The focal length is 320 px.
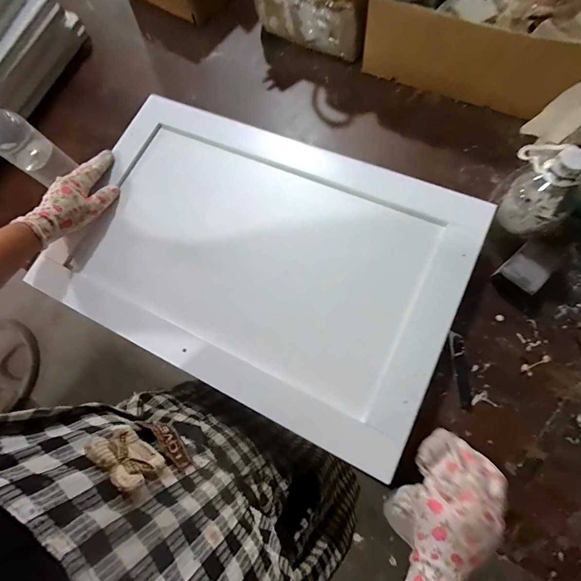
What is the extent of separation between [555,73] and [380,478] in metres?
0.591

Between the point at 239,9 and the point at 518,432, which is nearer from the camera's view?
the point at 518,432

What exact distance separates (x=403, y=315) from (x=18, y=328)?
1.584 meters

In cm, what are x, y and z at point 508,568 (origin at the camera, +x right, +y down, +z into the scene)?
(68.8, 87.5, 101.2)

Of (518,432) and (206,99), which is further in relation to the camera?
(206,99)

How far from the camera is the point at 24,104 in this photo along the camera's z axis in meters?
0.596

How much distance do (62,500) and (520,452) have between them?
0.448 m

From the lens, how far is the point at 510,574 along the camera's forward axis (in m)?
1.001

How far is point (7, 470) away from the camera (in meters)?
0.173

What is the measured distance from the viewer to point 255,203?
463mm

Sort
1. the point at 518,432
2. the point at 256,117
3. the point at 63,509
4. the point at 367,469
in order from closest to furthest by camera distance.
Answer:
the point at 63,509 → the point at 367,469 → the point at 518,432 → the point at 256,117

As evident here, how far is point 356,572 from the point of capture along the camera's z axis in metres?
0.989

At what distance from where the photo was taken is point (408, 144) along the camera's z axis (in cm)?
50.6

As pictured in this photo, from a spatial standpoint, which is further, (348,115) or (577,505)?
(348,115)

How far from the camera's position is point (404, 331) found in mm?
378

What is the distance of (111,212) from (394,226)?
40.9 centimetres

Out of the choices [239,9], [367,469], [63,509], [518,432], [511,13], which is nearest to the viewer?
[63,509]

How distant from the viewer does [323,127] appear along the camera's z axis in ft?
1.750

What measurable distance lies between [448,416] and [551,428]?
11.5 cm

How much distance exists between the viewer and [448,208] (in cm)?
40.7

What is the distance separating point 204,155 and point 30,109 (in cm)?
41.5

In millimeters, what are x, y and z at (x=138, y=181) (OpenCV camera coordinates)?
(-232, -167, 492)

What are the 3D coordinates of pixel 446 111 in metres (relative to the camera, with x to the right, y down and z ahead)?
(0.247, -0.282, 0.507)
